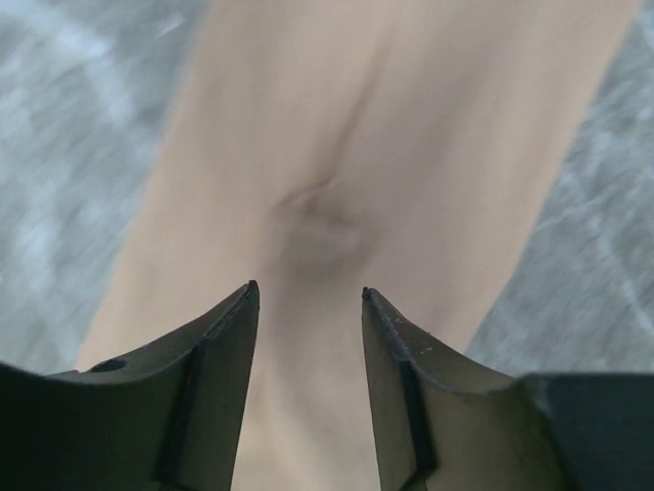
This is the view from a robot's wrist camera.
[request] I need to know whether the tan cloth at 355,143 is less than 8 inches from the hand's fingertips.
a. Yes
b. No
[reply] a.
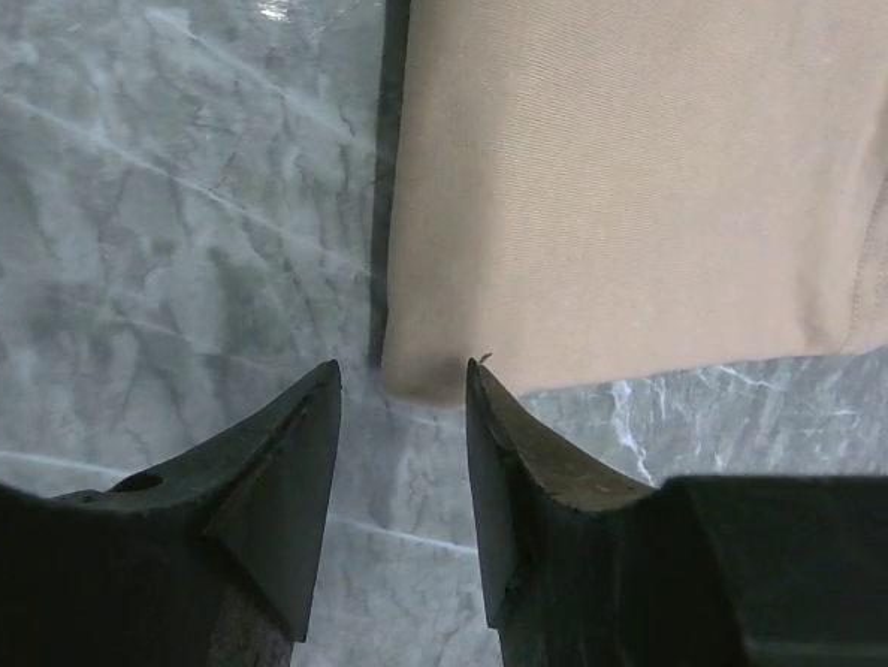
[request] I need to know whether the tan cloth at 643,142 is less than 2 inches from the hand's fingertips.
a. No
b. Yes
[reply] a.
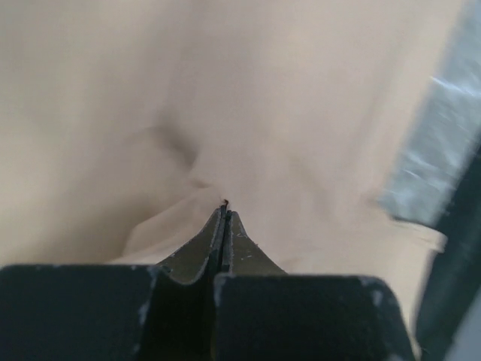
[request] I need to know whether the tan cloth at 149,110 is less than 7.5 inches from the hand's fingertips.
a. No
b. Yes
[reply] b.
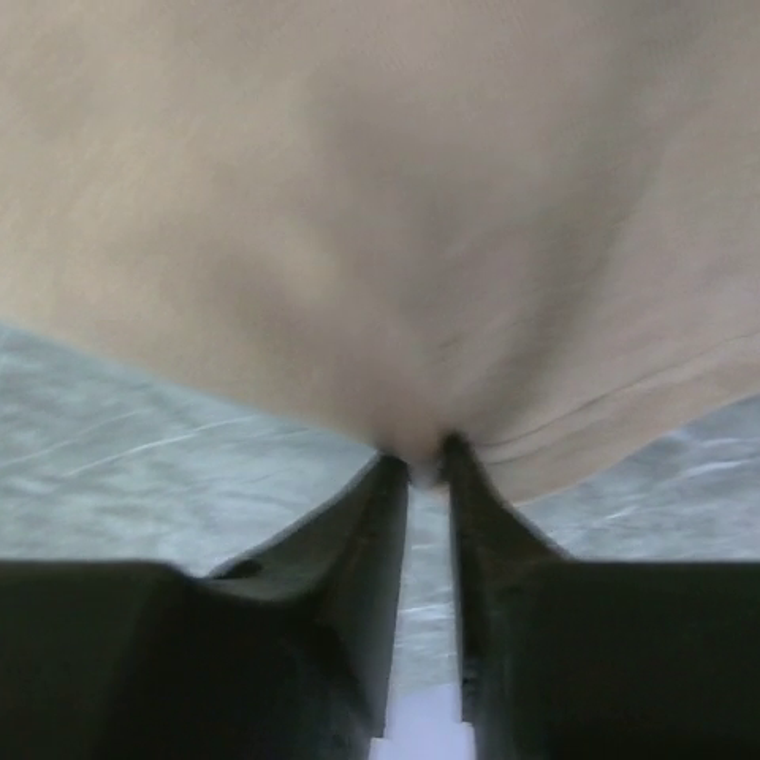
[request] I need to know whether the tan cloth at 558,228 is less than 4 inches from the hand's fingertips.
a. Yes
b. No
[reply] a.
